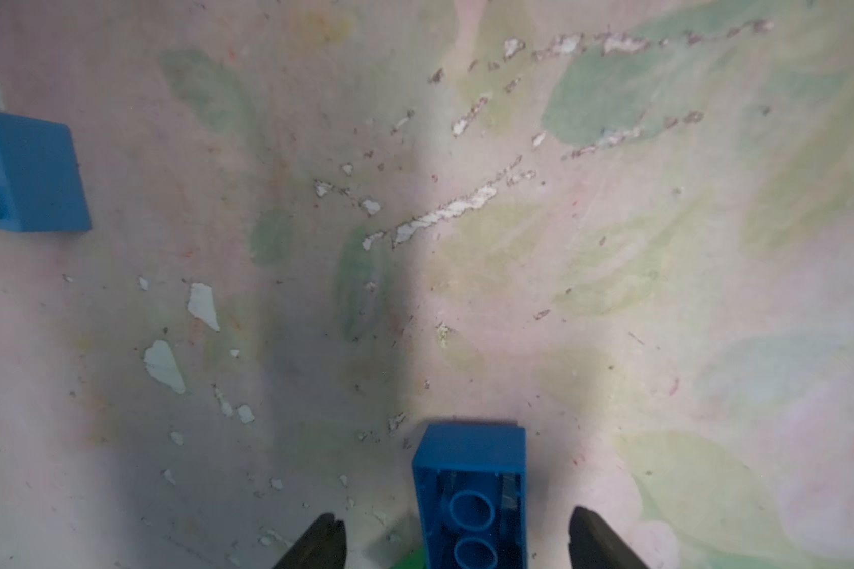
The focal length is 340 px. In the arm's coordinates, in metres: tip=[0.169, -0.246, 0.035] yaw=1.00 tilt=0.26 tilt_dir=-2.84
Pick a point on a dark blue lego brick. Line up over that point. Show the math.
Dark blue lego brick: pixel (470, 503)
Where the gripper would land: (457, 510)
Error right in the image ≈ 0.003 m
Error up in the image ≈ -0.001 m
Image right, in the arm's axes = (cos(yaw), sin(yaw)) = (cos(1.00), sin(1.00)) = (0.540, 0.841)
Image up, in the arm's axes = (-sin(yaw), cos(yaw)) = (-0.841, 0.540)
Move = error right × image right + error up × image up = 0.003 × (0.540, 0.841) + (-0.001) × (-0.841, 0.540) = (0.002, 0.002) m
Target = tip + move = (0.169, -0.246) + (0.002, 0.002) = (0.171, -0.244) m
Distance to move = √(0.002² + 0.002²) = 0.003 m
Already lined up (within 0.02 m)? 0.003 < 0.02, so yes
